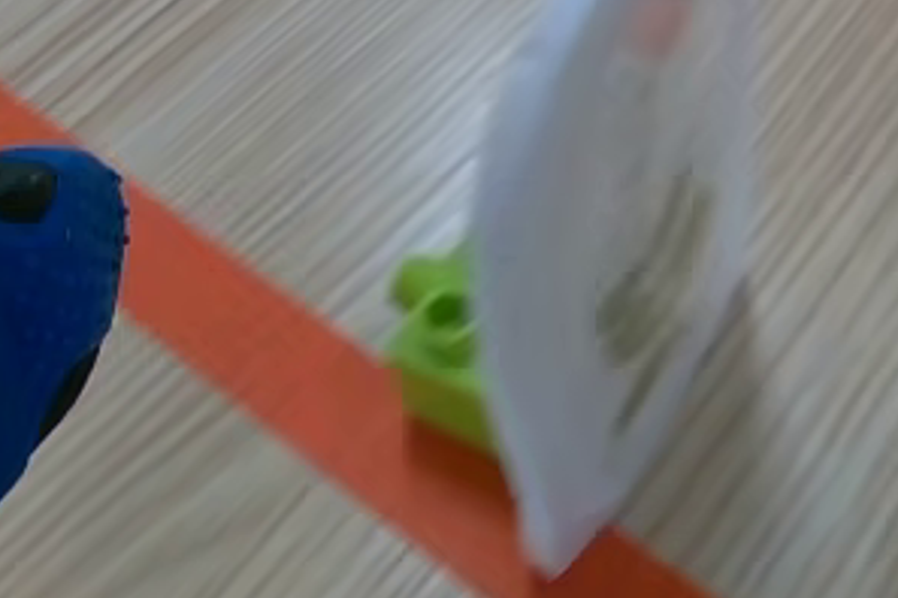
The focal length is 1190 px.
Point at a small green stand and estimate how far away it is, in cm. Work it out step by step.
Location: (442, 348)
Endpoints: (421, 254), (445, 434)
Apparent size = sqrt((445 - 421)^2 + (434 - 254)^2) = 182 px
Physical size ≈ 2.9 cm
Distance from the camera = focal length * physical size / apparent size = 1190 * 2.9 / 182 = 19.0 cm
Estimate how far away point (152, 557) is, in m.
0.18
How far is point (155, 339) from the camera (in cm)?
20.0
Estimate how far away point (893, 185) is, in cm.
20.6
